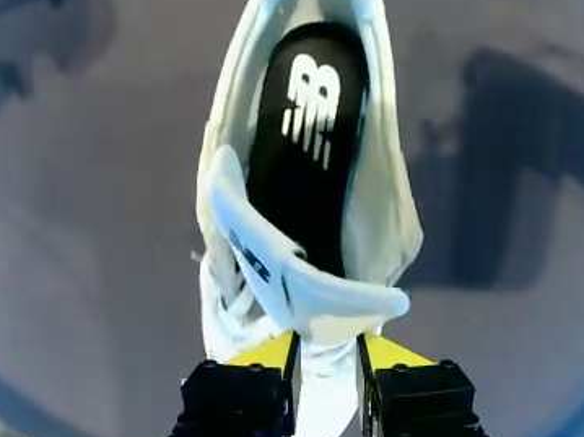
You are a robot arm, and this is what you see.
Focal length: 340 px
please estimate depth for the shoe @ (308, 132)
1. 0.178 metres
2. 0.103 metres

1

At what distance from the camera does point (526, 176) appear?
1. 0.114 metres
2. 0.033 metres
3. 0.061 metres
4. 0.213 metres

4

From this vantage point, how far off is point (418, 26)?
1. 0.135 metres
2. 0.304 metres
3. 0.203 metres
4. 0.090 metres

3

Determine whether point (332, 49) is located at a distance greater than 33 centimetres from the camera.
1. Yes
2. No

2

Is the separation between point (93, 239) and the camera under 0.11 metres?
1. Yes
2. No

2

